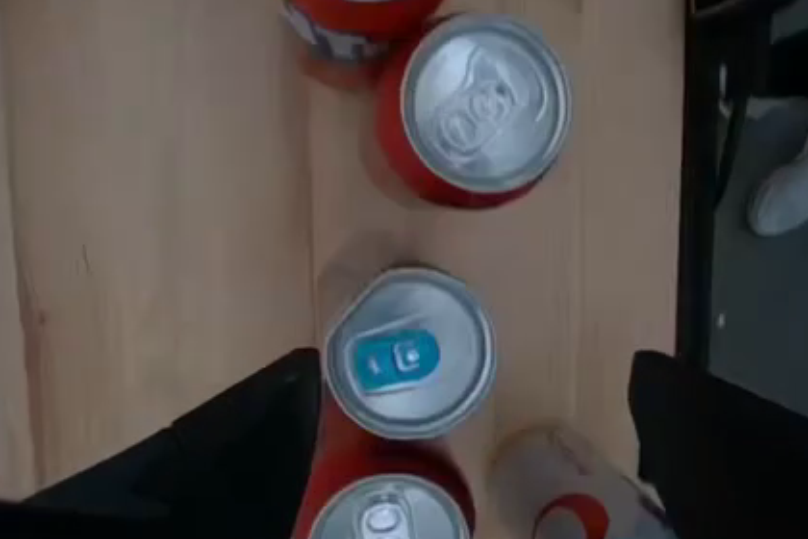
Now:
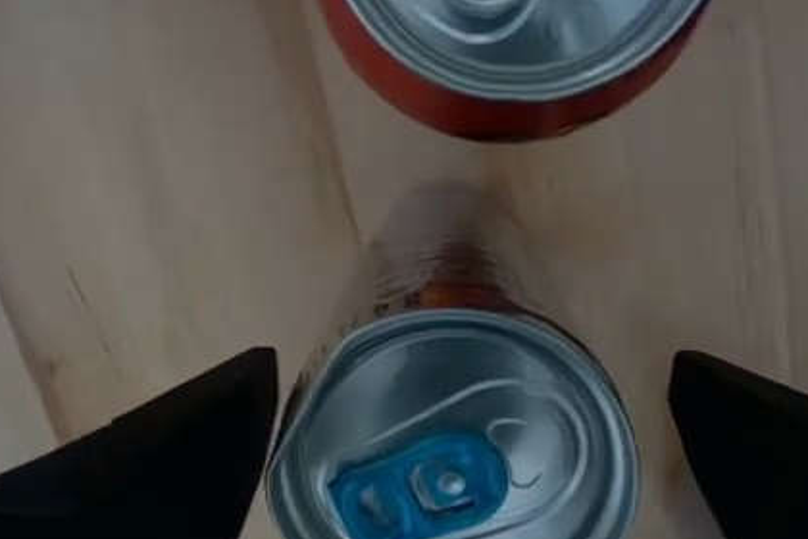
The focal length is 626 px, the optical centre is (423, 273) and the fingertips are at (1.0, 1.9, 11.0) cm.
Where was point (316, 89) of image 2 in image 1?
[305, 151]
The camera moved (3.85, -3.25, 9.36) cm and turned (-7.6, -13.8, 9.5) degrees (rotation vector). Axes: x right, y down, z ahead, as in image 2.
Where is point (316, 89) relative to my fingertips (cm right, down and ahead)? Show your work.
Match in image 1: (305, 151)
Lens distortion: small
With the camera's turn undone = (305, 151) rotated by (7.6, 13.8, -9.5) degrees = (430, 75)
Parallax in x = 430 - 316 = 114 px
Pixels from centre = 430 - 423 = 7 px
Depth = (focal length * move right - pixels from centre * move ahead) / parallax = (626 * 3.85 - 7 * 9.36) / 114 = (2410.1 - 65.52) / 114 = 2344.58 / 114 = 20.6 cm
Right of the camera = (x - centre x) * depth / focal length = (316 - 423) * 20.6 / 626 = -3.5 cm
Down from the camera = (y - centre y) * depth / focal length = (89 - 273) * 20.6 / 626 = -6.1 cm
Offset = (right, down, depth) - fingertips = (-3.5, -6.1, 20.6) - (1.0, 1.9, 11.0) = (-4.5, -8.0, 9.6) cm
Between the fingers? no
